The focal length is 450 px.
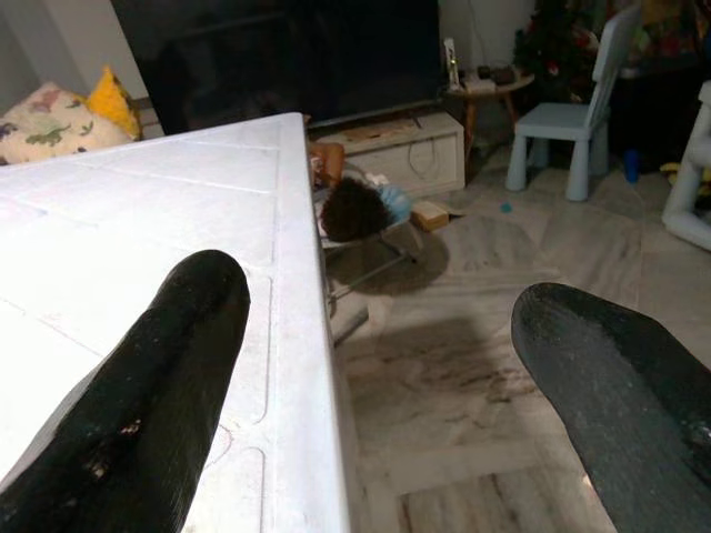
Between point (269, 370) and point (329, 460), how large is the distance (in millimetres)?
74

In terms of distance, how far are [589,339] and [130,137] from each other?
1.387 meters

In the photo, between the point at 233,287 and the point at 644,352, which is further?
the point at 233,287

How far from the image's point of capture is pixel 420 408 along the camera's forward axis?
3.398 feet

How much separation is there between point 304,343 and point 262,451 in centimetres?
7.5

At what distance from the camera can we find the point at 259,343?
286 mm

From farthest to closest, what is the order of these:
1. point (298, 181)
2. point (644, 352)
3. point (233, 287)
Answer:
1. point (298, 181)
2. point (233, 287)
3. point (644, 352)

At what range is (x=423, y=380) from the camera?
3.590 feet

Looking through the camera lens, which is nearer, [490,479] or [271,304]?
[271,304]

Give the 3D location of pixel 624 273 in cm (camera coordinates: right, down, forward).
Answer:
(75.2, 2.9, 127.2)

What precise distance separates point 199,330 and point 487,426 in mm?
1008

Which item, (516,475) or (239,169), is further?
(516,475)

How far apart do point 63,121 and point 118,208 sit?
89.4 centimetres

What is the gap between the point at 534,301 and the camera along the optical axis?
9.6 centimetres

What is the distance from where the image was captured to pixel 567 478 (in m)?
0.872

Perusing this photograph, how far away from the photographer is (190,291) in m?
0.082

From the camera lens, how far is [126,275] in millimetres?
379

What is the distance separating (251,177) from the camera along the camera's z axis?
20.97 inches

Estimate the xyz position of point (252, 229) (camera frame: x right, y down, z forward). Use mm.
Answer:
(-95, -31, 418)

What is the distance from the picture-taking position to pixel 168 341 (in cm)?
6.8

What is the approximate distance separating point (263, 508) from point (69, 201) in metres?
0.529

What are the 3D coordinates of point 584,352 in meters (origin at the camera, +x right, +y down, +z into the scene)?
(0.039, 0.015, 0.078)

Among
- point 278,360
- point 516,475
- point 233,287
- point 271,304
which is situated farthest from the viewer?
point 516,475
